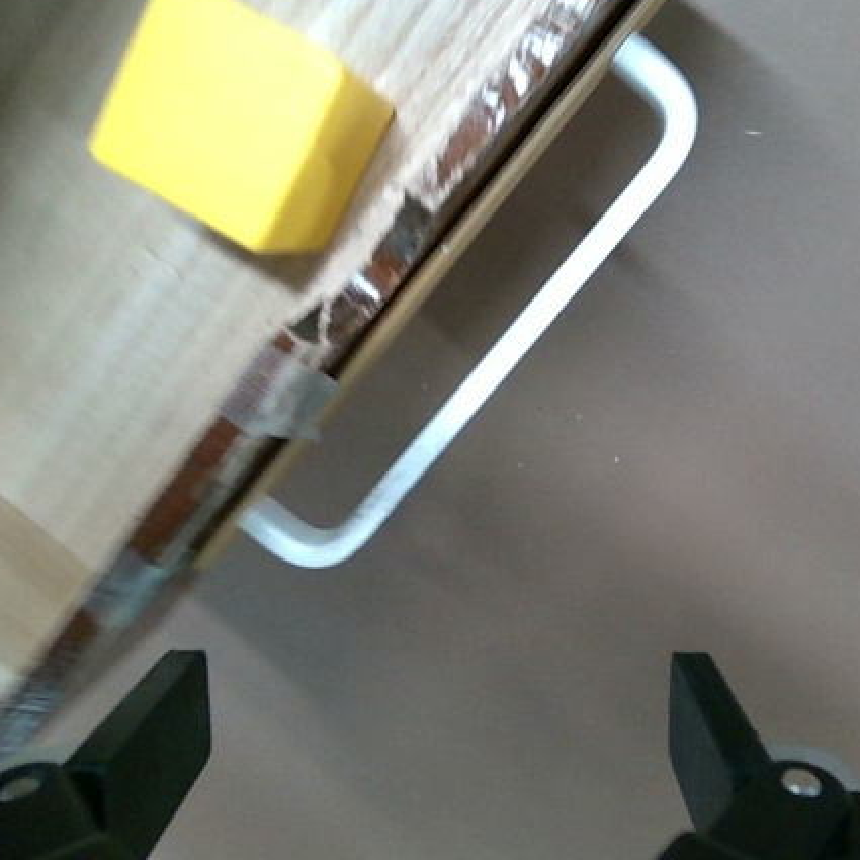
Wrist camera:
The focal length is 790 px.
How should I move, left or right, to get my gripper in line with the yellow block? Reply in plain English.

The lateral correction needed for the yellow block is to the left.

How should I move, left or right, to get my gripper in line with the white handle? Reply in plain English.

The lateral correction needed for the white handle is to the right.

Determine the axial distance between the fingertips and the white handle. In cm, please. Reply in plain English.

The gripper's remaining advance to be level with the white handle is 3.7 centimeters.

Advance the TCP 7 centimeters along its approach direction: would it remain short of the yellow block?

No.

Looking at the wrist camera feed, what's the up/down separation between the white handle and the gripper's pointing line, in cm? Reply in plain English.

To line the gripper up with the white handle in its own frame, it must move 13.6 centimeters up.

